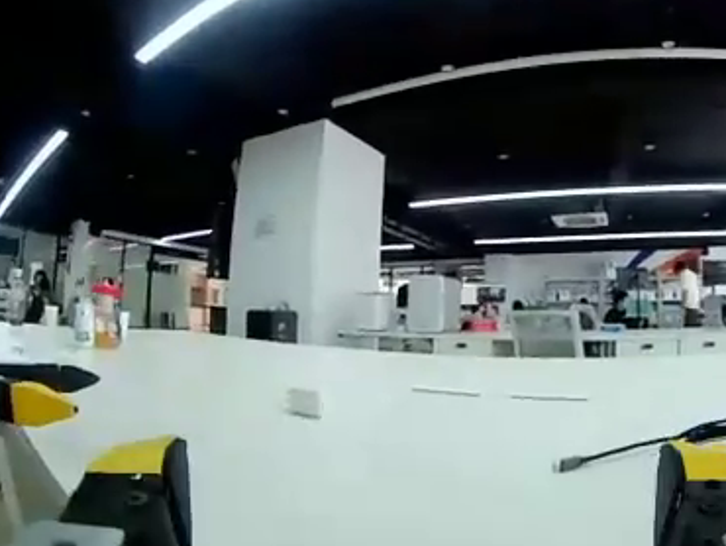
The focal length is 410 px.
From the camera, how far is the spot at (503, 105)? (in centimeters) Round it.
It's roughly 333 centimeters from the lens.
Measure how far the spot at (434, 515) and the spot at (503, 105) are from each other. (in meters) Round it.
About 3.71 meters.
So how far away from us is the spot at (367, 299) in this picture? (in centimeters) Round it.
The depth is 328 centimeters.
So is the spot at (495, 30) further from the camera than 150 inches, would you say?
no
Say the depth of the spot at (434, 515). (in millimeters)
231 millimeters from the camera.
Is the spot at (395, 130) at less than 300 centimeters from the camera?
no
